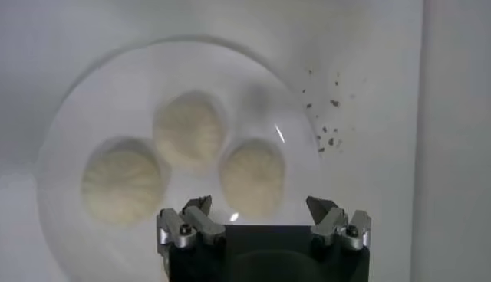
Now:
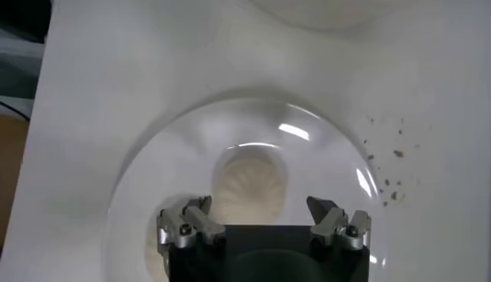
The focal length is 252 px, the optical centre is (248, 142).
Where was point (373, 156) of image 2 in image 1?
[311, 105]
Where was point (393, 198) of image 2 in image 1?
[330, 143]
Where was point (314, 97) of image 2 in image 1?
[254, 47]
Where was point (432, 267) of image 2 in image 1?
[365, 207]
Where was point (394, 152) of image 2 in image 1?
[331, 101]
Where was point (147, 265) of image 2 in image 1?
[84, 206]
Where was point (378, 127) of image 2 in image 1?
[316, 78]
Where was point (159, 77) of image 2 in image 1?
[94, 22]
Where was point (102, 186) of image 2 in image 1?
[34, 130]
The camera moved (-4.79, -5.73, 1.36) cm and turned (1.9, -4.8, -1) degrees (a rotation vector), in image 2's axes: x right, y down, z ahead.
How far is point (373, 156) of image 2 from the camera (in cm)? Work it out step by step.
In image 1: (311, 105)
Lens distortion: small
Without the rotation = (311, 105) rotated by (-1.9, 4.8, 1) degrees = (334, 114)
Disparity in y = 114 - 156 = -42 px
Pixels from centre = 114 - 142 = -28 px
Depth = (focal length · move down - pixels from centre · move ahead) / disparity = (252 · (-5.73) - (-28) · 1.36) / (-42) = (-1443.96 - (-38.08)) / (-42) = -1405.88 / (-42) = 33.5 cm
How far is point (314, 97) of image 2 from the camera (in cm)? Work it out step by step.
In image 1: (254, 47)
Lens distortion: small
Without the rotation = (254, 47) rotated by (-1.9, 4.8, 1) degrees = (277, 56)
Disparity in y = 56 - 97 = -41 px
Pixels from centre = 56 - 142 = -86 px
Depth = (focal length · move down - pixels from centre · move ahead) / disparity = (252 · (-5.73) - (-86) · 1.36) / (-41) = (-1443.96 - (-116.96)) / (-41) = -1327 / (-41) = 32.4 cm
